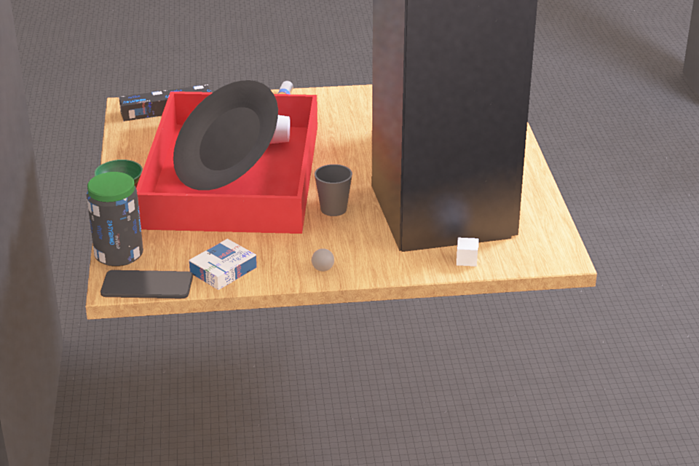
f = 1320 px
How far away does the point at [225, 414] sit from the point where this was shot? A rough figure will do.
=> 296 cm
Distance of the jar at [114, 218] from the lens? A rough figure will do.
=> 224 cm
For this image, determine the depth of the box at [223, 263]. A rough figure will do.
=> 225 cm
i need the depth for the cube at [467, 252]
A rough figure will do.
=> 228 cm
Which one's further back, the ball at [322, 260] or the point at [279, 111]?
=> the point at [279, 111]
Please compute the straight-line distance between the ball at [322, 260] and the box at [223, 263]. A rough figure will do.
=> 17 cm
